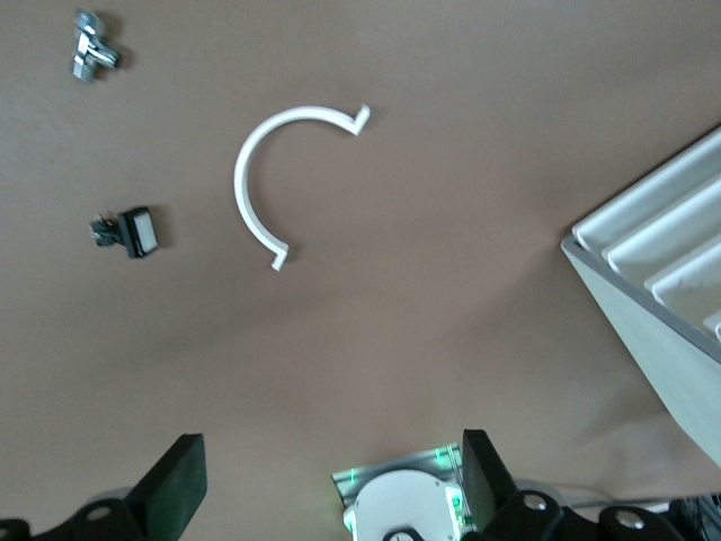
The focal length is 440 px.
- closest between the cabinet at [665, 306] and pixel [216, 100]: The cabinet at [665, 306]
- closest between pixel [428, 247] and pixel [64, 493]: Pixel [428, 247]
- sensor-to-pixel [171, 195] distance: 47.0 cm
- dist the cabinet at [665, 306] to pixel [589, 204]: 17.9 cm
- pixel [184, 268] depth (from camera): 50.4 cm
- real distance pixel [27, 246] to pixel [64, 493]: 38.5 cm
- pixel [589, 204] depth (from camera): 49.7 cm
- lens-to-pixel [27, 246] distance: 48.4 cm
